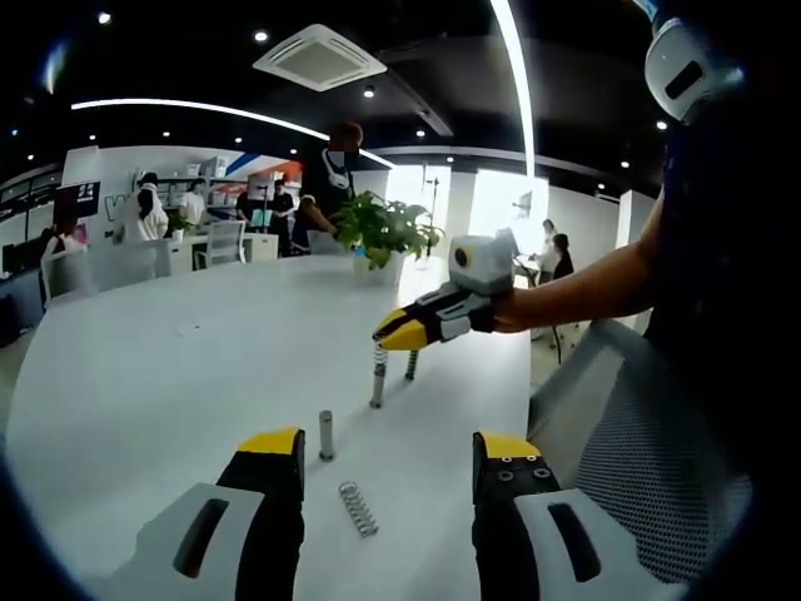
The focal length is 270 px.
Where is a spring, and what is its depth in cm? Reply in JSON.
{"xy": [366, 525], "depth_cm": 15.6}
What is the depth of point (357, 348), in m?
0.461
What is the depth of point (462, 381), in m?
0.394
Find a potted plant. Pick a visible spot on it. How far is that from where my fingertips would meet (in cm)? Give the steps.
Where the fingertips would meet: at (404, 434), depth ~ 11.6 cm
Potted plant: at (373, 226), depth ~ 83.9 cm
Forward = object depth - fingertip depth = 83.9 - 11.6 = 72.3 cm
Right of the fingertips ~ -8.1 cm
Down from the fingertips ~ -33.5 cm
Distance = sqrt(forward**2 + right**2 + down**2) = sqrt(72.3**2 + (-8.1)**2 + (-33.5)**2) = 80.1 cm
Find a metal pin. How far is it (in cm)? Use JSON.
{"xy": [327, 418], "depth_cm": 20.7}
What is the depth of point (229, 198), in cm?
416.5
